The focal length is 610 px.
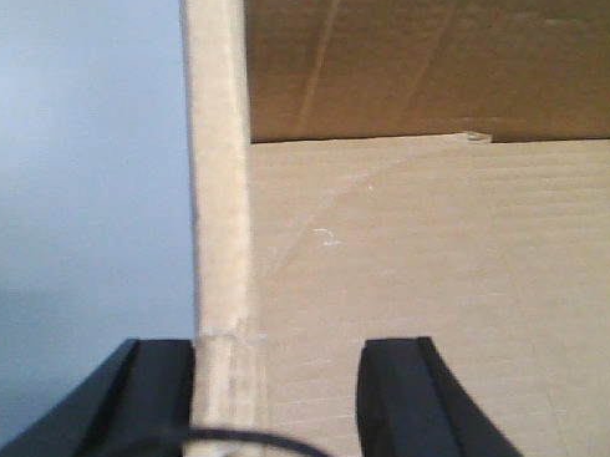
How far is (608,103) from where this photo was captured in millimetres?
343

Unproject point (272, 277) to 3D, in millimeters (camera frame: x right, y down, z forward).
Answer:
(-16, 24, 305)

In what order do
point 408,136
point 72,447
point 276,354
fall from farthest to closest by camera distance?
point 408,136
point 276,354
point 72,447

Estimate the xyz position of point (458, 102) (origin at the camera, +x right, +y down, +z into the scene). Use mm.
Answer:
(80, -66, 323)

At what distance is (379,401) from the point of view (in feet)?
0.311

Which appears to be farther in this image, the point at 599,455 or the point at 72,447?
the point at 599,455

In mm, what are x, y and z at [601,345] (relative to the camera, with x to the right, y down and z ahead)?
(147, 58, 320)

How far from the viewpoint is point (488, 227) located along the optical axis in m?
0.339

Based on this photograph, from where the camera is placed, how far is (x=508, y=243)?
0.337m

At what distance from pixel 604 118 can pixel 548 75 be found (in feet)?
0.219

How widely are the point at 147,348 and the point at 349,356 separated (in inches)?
7.89

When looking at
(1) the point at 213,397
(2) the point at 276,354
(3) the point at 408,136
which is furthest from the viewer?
(3) the point at 408,136

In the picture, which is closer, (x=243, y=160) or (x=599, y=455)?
(x=243, y=160)

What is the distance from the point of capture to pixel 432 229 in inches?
13.10

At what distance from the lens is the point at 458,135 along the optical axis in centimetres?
35.3

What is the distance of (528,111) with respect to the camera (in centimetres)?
33.8

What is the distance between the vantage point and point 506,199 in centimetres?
34.8

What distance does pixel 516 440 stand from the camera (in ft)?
0.961

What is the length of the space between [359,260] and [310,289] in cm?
3.1

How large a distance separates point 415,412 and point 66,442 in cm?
4.7

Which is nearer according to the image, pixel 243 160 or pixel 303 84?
pixel 243 160
